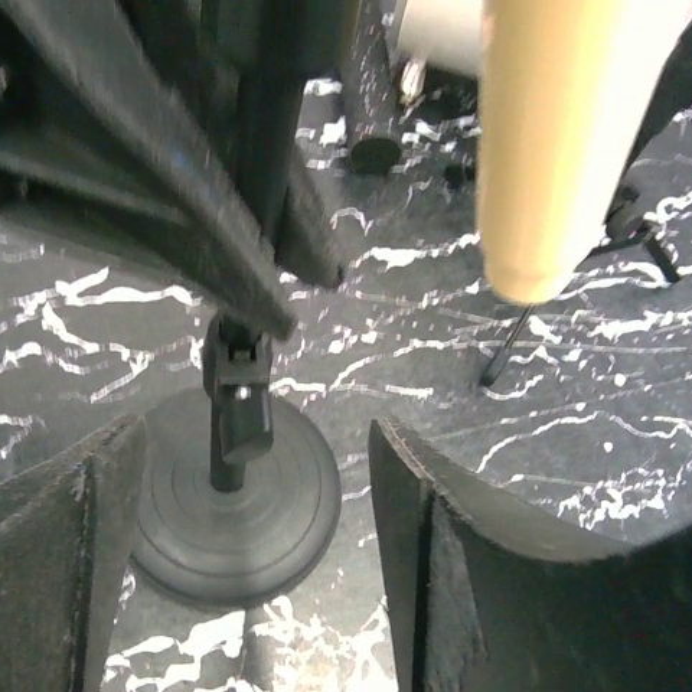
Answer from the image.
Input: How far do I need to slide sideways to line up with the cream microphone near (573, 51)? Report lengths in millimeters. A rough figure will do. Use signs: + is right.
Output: 57
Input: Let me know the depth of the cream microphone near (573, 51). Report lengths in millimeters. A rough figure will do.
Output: 105
